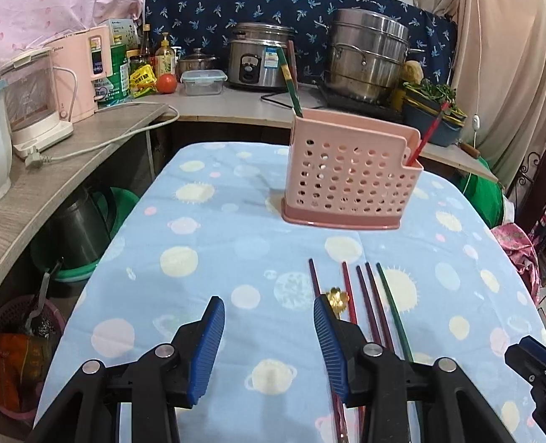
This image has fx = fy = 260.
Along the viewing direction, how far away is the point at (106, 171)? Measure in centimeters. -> About 63 cm.
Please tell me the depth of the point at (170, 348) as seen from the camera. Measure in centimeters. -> It's about 7 cm away.
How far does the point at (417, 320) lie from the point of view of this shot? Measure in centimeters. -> 24 cm, roughly.
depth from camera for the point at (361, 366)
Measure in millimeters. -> 69 mm.
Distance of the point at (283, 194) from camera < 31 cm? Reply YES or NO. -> NO.
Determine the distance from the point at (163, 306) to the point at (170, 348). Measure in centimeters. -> roughly 18 cm
